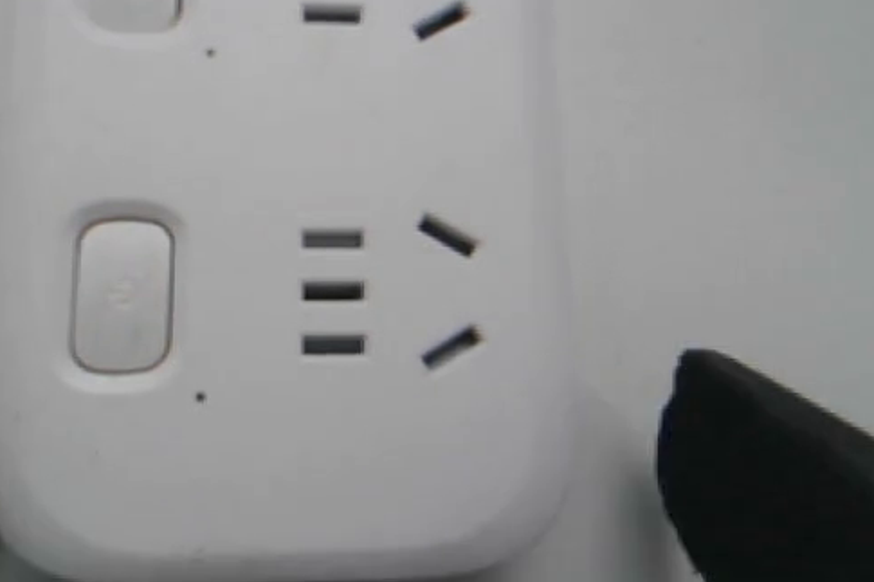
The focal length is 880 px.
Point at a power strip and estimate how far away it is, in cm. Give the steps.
Location: (276, 363)
Edge pixels: (0, 204), (559, 204)
Apparent size = 559 − 0 = 559 px
True size ≈ 6.2 cm
Distance from the camera = focal length × true size / apparent size = 880 × 6.2 / 559 = 9.8 cm
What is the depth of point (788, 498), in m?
0.09
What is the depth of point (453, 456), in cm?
9.2
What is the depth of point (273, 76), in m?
0.10
